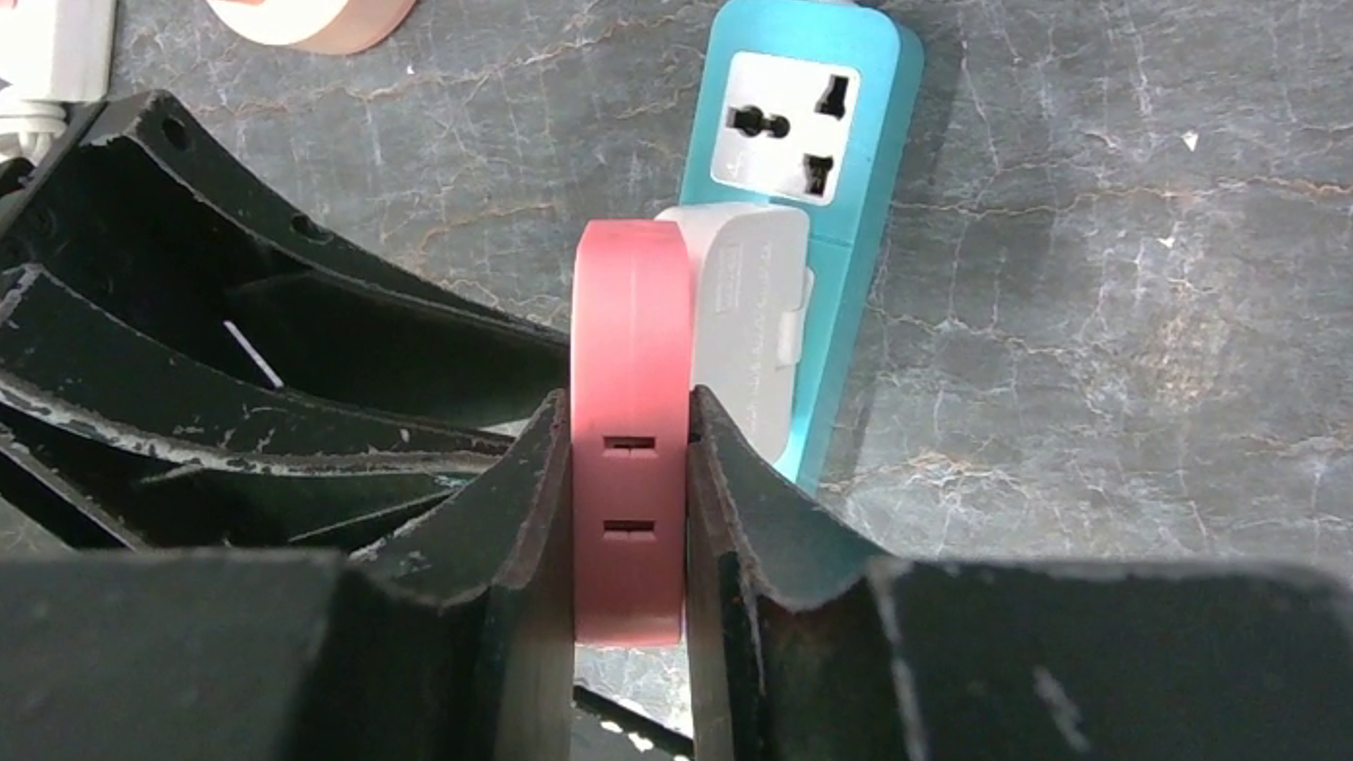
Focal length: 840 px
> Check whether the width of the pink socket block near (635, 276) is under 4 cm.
Yep.
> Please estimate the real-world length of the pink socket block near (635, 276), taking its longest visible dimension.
6.3 cm.
